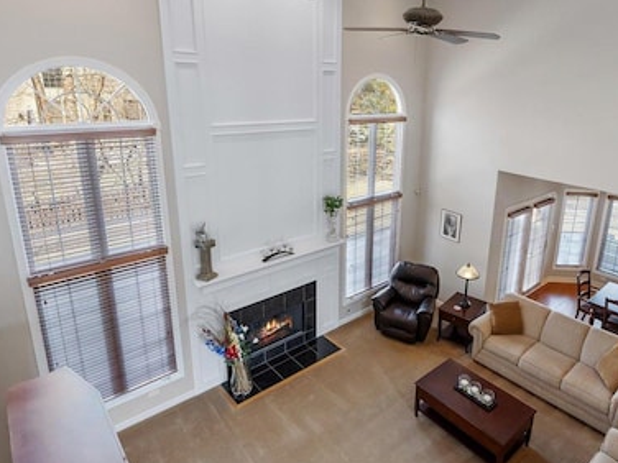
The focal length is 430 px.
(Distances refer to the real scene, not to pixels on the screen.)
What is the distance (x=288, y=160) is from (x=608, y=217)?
719 centimetres

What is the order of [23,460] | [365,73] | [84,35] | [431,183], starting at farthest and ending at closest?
[431,183], [365,73], [84,35], [23,460]

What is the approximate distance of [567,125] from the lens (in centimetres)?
532

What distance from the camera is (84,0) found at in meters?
4.23

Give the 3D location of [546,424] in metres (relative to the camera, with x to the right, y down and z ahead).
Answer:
(3.00, 2.40, 5.23)

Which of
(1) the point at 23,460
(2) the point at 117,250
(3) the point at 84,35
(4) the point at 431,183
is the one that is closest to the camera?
(1) the point at 23,460

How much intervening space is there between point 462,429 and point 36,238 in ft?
16.0

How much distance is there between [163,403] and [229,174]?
293 centimetres

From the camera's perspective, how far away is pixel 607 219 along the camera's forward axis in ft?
27.7

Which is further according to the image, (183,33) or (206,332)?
(206,332)

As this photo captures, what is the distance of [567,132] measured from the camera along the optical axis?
5341mm

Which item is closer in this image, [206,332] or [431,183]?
[206,332]

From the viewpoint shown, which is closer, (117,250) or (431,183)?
(117,250)

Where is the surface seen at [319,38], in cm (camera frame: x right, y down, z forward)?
(18, -265, 569)

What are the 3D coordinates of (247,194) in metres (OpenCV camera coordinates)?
(-0.74, -0.51, 5.78)

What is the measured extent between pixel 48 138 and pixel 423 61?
5445 millimetres

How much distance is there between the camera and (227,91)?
5229mm

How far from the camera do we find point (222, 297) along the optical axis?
19.2 ft

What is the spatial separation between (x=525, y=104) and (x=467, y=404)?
415cm

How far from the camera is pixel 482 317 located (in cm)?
626

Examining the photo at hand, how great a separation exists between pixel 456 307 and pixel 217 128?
15.0 feet

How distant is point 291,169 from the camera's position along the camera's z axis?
19.9 ft

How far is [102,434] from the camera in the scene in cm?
334
